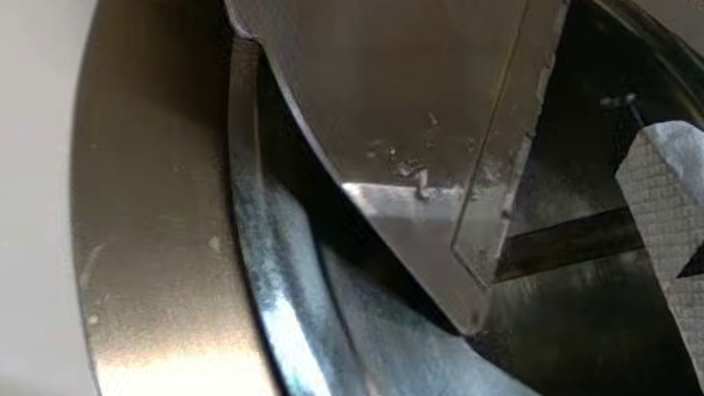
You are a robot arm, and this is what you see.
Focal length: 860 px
[request] What's the depth of the point at <39, 100> in this frame?
[reply] 160 mm
[request] Could you work out the distance between the point at <88, 303> and the point at <28, 386>?
[reply] 18 mm
[request] Depth ordering question: the point at <28, 386> in front of the point at <206, 107> relative to the camera? Return a boolean.
[reply] True
[request] Tell me how far into the scene the point at <296, 255> sits, measured from the camera.
[reply] 173 mm
[request] Tell me how far into the scene the point at <88, 303> sits, measured from the camera.
[reply] 152 mm
[request] Tell me the distance between the camera and the point at <96, 343>.
[reply] 151 mm
